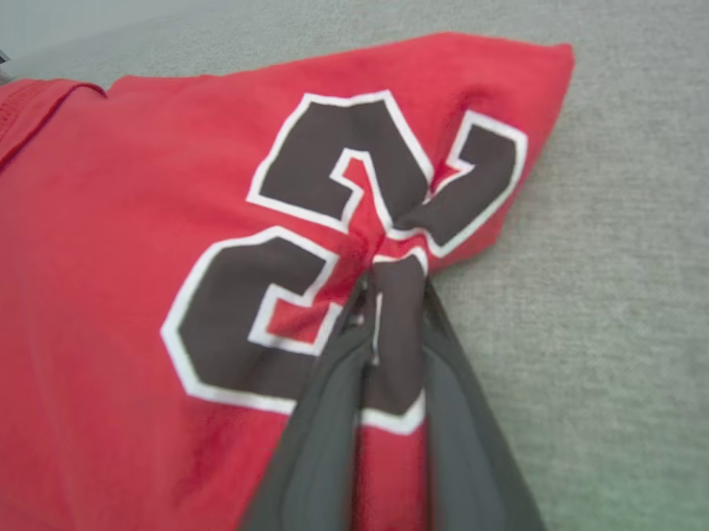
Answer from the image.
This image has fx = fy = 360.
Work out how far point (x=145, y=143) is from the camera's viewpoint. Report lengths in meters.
0.112 m from the camera.
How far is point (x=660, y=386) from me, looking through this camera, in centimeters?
Roughly 6.8 cm from the viewpoint.
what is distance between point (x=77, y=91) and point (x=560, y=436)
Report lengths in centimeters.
19.2 cm
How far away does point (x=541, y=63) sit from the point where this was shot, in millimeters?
87 mm or so.
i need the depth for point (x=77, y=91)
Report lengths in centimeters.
14.2 cm.
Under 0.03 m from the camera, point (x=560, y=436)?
no
